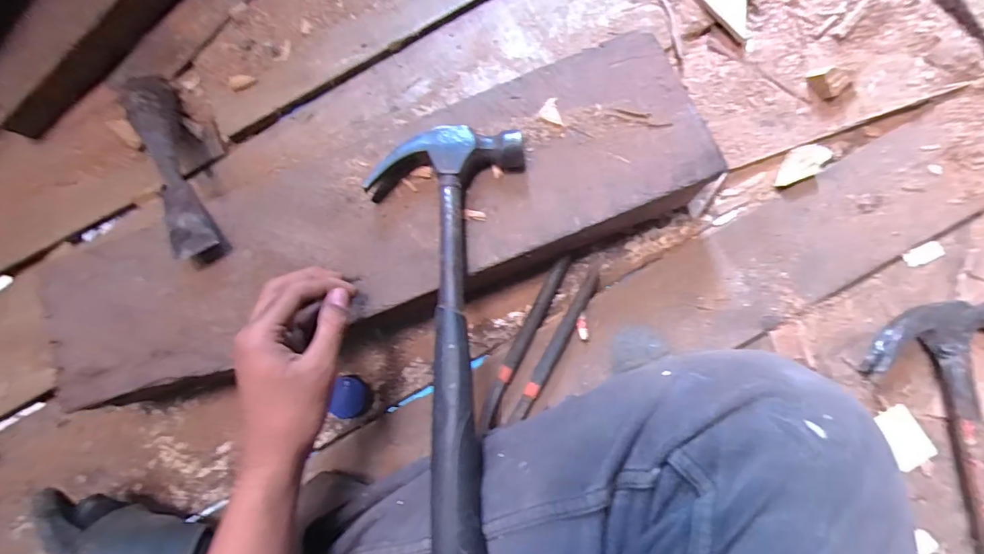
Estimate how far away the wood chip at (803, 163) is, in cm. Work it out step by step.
Opposite edges: (775, 178), (833, 154)
Physical span ≈ 5.9 cm
Span in the image = √((833 - 775)² + (178 - 154)²) = 63 px
Focal length ≈ 470 px
Depth = focal length × physical span / span in the image = 470 × 5.9 / 63 = 44.0 cm
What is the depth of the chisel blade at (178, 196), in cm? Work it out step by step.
Opposite edges: (142, 76), (205, 264)
Physical span ≈ 17.9 cm
Span in the image = √((205 - 142)² + (264 - 76)²) = 198 px
Depth = focal length × physical span / span in the image = 470 × 17.9 / 198 = 42.5 cm
